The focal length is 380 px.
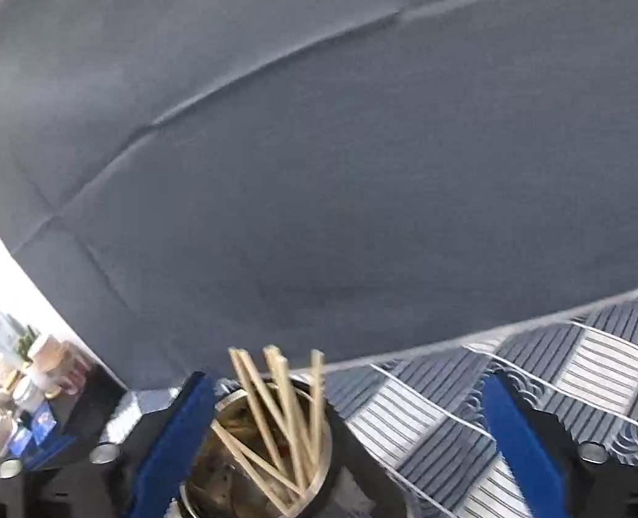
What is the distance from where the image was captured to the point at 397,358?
396 mm

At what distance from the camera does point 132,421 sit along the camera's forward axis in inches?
19.73

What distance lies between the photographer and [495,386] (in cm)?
9.8

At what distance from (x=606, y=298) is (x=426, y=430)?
0.232 m

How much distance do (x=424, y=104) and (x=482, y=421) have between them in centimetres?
26.6

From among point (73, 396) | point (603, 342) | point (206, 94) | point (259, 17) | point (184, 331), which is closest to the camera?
point (259, 17)

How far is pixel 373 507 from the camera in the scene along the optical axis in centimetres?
18.2

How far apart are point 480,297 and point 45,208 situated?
0.487 metres

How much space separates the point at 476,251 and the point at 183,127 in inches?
10.42

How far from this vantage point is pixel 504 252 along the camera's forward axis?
0.298 m

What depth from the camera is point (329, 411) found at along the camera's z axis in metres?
0.186

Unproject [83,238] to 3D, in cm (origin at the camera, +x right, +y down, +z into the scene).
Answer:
(-27.2, -2.7, 37.2)

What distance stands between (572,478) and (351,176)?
0.253 meters

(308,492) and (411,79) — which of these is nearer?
(308,492)

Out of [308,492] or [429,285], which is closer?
[308,492]

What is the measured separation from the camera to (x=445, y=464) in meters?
0.274

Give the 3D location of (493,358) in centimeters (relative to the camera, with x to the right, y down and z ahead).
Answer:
(17.2, 9.8, 33.4)

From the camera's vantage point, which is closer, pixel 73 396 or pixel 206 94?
pixel 206 94

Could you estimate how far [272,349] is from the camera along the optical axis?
8.12 inches

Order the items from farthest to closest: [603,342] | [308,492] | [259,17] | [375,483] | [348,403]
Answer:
[348,403], [603,342], [259,17], [375,483], [308,492]

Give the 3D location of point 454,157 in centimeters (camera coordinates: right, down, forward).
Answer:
(9.8, -7.6, 25.8)

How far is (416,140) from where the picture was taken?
0.841ft

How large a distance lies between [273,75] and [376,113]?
7.9 centimetres
